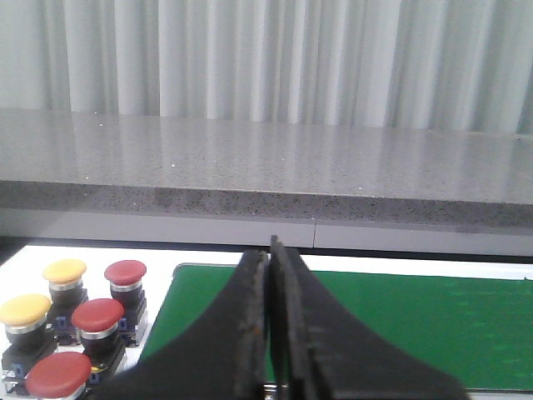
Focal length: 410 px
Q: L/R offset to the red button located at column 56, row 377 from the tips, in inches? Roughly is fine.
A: 5 left
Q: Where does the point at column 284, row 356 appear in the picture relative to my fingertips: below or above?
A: below
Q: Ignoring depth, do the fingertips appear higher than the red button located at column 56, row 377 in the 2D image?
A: yes
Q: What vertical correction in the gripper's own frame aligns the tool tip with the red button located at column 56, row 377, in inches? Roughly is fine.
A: 6 down
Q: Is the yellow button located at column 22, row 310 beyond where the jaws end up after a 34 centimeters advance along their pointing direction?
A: no
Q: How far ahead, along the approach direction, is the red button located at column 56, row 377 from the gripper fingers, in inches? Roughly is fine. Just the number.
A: 4
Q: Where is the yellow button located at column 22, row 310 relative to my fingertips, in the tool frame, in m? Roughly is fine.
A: 0.20 left, 0.14 down, 0.18 forward
